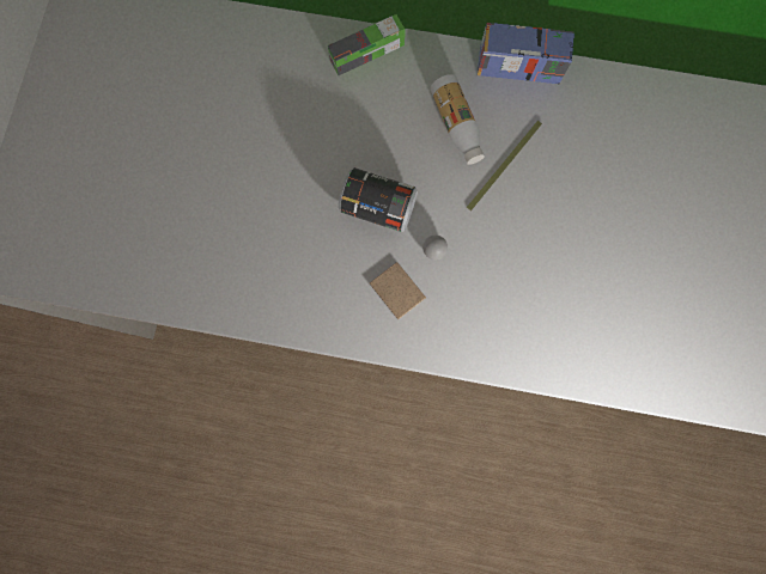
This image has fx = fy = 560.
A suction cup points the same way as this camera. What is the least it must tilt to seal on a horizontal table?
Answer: 11 deg
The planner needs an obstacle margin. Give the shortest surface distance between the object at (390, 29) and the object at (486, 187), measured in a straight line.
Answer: 26.4 cm
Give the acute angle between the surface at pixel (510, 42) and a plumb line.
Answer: 90 deg
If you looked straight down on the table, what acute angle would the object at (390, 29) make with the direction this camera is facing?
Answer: 65 deg
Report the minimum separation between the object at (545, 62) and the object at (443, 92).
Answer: 4.4 cm
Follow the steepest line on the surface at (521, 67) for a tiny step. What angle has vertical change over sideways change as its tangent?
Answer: 90 deg
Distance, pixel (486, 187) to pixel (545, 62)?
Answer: 22.0 cm
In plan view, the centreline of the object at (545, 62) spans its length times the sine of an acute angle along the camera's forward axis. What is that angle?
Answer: 7 deg
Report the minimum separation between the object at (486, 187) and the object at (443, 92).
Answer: 3.1 cm
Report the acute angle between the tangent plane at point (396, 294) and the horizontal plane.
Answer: 0 deg
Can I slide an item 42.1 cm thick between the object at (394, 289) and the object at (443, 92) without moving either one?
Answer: No
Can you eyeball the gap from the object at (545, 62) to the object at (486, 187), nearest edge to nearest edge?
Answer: 7.3 cm
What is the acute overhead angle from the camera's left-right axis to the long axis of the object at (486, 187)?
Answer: 51 deg
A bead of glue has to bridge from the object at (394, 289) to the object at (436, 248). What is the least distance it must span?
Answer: 4.1 cm
